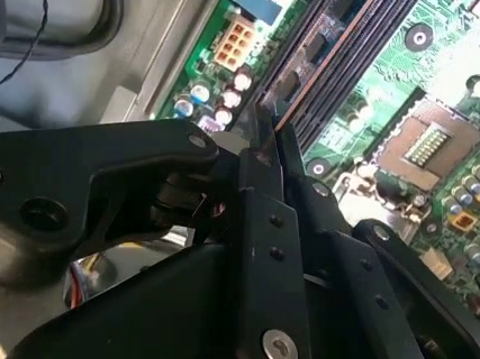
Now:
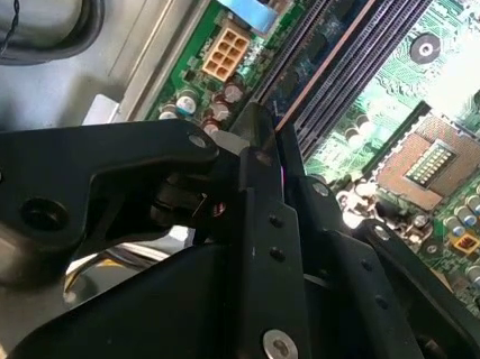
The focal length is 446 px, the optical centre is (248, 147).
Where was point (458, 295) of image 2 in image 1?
[458, 275]
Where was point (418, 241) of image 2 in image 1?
[418, 220]
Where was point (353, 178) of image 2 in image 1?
[355, 161]
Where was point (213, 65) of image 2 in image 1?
[223, 56]
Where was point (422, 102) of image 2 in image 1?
[417, 88]
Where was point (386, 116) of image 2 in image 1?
[384, 101]
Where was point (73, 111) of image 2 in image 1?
[95, 102]
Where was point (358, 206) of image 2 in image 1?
[360, 187]
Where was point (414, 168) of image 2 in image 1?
[412, 150]
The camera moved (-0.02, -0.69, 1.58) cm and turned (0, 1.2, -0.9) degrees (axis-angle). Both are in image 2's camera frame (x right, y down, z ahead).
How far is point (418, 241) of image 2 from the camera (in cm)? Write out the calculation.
In image 1: (418, 220)
Lens distortion: small
Without the rotation = (418, 220) rotated by (0, -1.2, 0.9) degrees = (406, 222)
Parallax in y = 222 - 241 = -19 px
Pixels from centre = 222 - 147 = 75 px
Depth = (focal length * move down - pixels from centre * move ahead) / parallax = (446 * (-0.69) - 75 * 1.58) / (-19) = (-307.74 - 118.5) / (-19) = -426.24 / (-19) = 22.4 cm
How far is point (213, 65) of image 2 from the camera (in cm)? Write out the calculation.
In image 1: (223, 56)
Lens distortion: small
Without the rotation = (223, 56) rotated by (0, -1.2, 0.9) degrees = (215, 55)
Parallax in y = 55 - 65 = -10 px
Pixels from centre = 55 - 147 = -92 px
Depth = (focal length * move down - pixels from centre * move ahead) / parallax = (446 * (-0.69) - (-92) * 1.58) / (-10) = (-307.74 - (-145.36)) / (-10) = -162.38 / (-10) = 16.2 cm
